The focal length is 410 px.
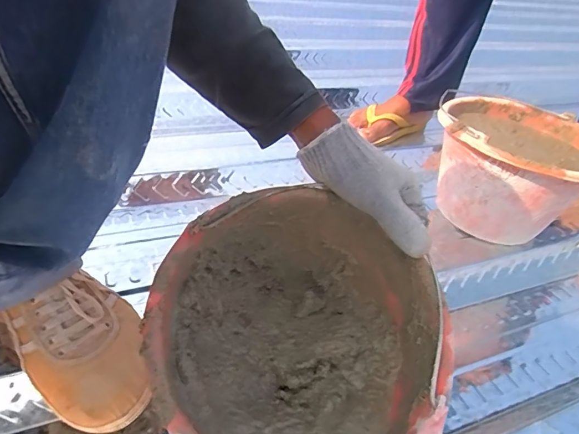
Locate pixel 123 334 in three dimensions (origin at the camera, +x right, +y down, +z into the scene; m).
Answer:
(-0.159, 0.112, 0.394)

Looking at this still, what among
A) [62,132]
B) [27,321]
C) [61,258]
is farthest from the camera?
[27,321]

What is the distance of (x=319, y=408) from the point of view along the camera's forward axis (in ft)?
1.09

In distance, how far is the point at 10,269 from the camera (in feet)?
1.15

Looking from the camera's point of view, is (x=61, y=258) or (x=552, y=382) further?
(x=552, y=382)

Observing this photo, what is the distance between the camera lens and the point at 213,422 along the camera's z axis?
0.973ft

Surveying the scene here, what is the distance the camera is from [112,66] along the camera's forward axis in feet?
0.76

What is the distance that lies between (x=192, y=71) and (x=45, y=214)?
0.20 metres

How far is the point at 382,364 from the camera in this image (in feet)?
1.20

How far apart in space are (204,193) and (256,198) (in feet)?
1.19

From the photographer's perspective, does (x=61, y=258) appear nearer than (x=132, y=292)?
Yes

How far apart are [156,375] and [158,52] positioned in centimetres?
20.9

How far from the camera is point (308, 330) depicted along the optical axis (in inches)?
15.67

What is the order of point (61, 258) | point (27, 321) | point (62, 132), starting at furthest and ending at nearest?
point (27, 321), point (61, 258), point (62, 132)

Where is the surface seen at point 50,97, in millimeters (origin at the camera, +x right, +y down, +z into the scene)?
(-152, -76, 260)

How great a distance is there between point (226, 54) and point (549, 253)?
575 mm

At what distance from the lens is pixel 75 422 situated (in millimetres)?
344

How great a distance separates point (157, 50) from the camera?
24.7cm

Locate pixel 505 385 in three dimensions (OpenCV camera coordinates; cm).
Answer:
(25.7, 20.1, 49.5)

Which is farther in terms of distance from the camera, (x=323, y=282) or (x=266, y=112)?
(x=323, y=282)

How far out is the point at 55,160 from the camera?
259mm

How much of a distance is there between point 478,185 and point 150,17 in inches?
20.15

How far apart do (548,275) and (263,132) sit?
0.52 meters
